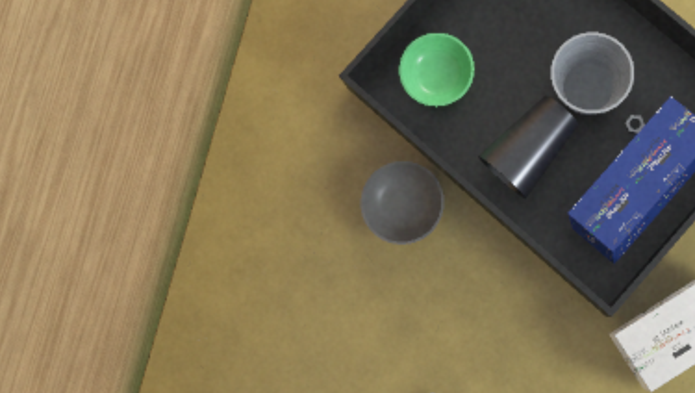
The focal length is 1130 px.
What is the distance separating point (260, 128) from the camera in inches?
53.16

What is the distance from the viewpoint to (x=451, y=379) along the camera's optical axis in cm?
128.5

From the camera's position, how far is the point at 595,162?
4.213 ft

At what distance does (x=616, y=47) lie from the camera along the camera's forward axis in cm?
122.2

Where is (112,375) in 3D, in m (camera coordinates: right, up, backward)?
(-0.258, -0.197, -1.294)

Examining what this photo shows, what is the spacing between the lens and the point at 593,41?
123.6 cm

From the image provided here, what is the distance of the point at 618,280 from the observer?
1266mm

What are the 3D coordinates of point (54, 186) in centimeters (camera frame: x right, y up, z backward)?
(-25.4, 1.0, -102.2)

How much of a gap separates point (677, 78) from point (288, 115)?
45.8 cm

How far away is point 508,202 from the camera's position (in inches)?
50.95

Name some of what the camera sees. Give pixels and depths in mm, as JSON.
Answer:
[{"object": "cup", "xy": [592, 73], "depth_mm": 1292}, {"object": "box", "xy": [642, 180], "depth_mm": 1175}]

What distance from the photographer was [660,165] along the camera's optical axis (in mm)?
1173
